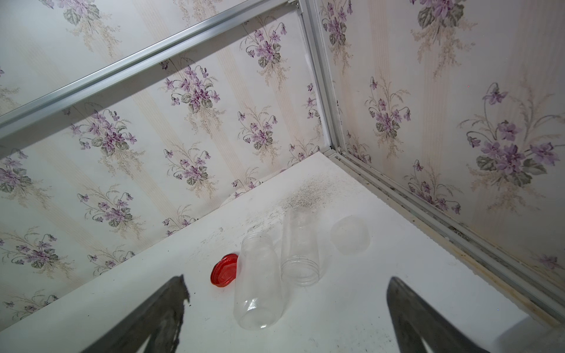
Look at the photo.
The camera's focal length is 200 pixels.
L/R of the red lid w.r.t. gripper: Left.
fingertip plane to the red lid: 21.1 centimeters.
